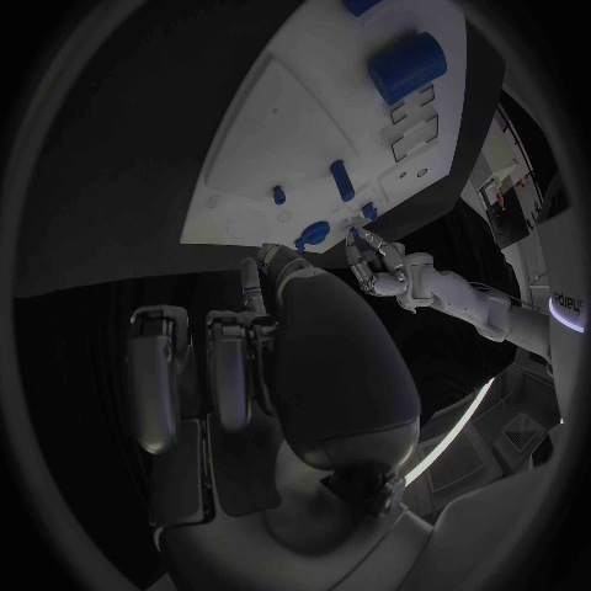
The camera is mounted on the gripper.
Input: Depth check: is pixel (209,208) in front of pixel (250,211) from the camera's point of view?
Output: Yes.
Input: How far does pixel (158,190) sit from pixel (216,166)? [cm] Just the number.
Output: 7.2
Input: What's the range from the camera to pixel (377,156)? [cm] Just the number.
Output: 17.9
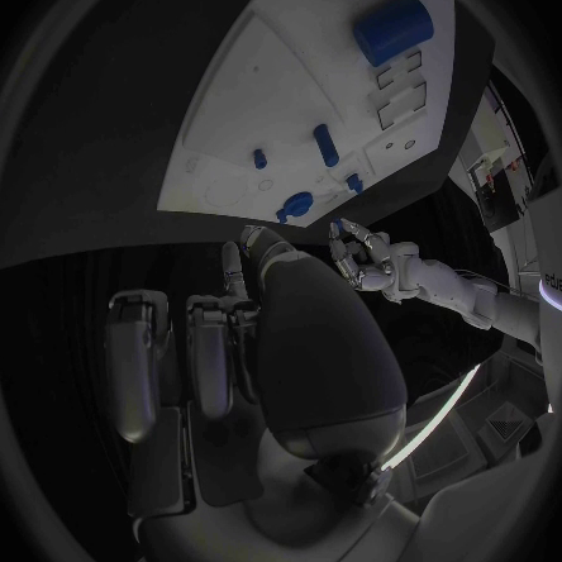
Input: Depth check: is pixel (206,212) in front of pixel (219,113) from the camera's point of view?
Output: No.
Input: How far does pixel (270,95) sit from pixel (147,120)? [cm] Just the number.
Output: 10.8
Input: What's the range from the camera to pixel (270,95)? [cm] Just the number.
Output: 10.7
